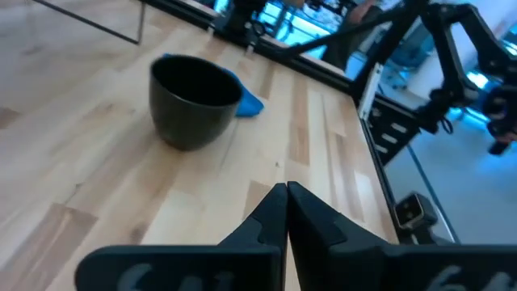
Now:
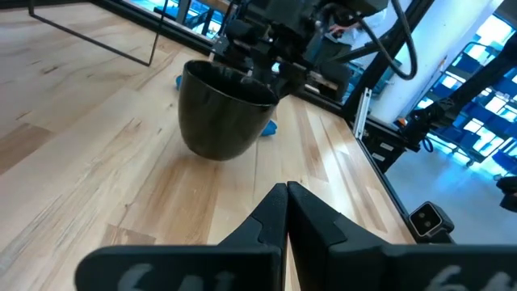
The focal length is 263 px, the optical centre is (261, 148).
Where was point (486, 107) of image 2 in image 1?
out of view
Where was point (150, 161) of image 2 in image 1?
[113, 142]
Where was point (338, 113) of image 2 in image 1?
[346, 90]
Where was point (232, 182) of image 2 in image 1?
[196, 164]
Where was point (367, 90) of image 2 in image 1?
[378, 65]
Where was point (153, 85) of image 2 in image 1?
[138, 64]
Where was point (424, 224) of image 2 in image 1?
[406, 215]
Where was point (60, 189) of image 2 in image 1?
[15, 169]
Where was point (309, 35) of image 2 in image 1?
moved
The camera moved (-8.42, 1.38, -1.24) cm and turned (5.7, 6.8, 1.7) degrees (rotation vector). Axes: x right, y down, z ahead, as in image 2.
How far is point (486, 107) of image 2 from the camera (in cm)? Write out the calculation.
In image 1: out of view, so can't triangulate
Depth by eye ≈ 369.0 cm
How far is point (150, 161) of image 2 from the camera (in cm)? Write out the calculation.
In image 1: (113, 142)
Lens distortion: small
Without the rotation = (113, 142) rotated by (-5.7, -6.8, -1.7) degrees = (68, 174)
Parallax in x = 68 - 150 = -82 px
Pixels from centre = 68 - 261 = -193 px
Depth = (focal length · move right - pixels from centre · move ahead) / parallax = (263 · (-8.42) - (-193) · (-1.24)) / (-82) = (-2214.46 - 239.32) / (-82) = -2453.78 / (-82) = 29.9 cm
